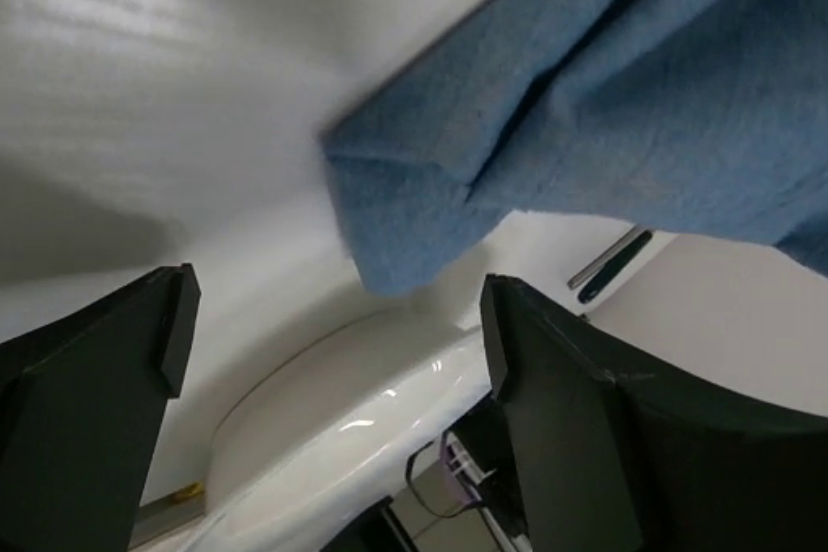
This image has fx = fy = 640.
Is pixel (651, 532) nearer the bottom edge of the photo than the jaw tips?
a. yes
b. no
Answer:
a
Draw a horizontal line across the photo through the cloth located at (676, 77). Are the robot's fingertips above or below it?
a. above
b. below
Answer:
b
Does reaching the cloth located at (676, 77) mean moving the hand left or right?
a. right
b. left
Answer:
a
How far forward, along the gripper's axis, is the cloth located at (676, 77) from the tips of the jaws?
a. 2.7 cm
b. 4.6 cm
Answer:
b
